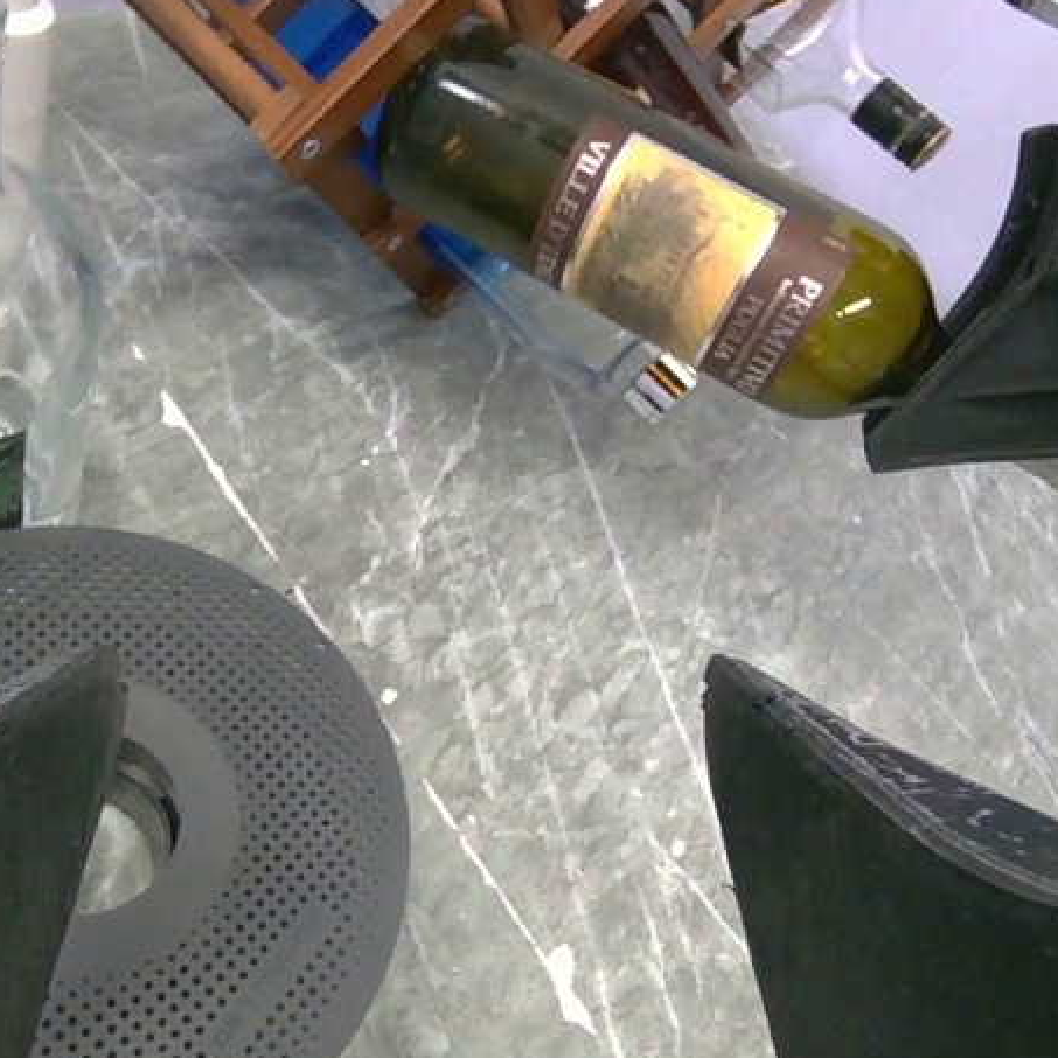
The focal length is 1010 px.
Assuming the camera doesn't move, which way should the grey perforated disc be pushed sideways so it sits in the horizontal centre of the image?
Right.

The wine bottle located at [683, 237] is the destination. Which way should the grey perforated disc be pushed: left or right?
Right.

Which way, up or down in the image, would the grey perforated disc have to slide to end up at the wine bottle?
Up.

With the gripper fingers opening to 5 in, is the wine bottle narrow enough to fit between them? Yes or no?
Yes.

